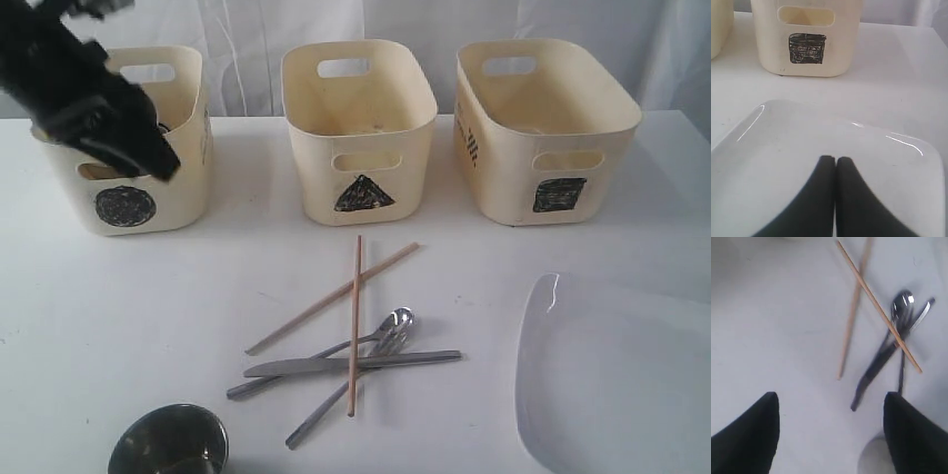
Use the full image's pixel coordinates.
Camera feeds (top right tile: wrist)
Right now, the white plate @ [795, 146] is 24 centimetres from the gripper tips.
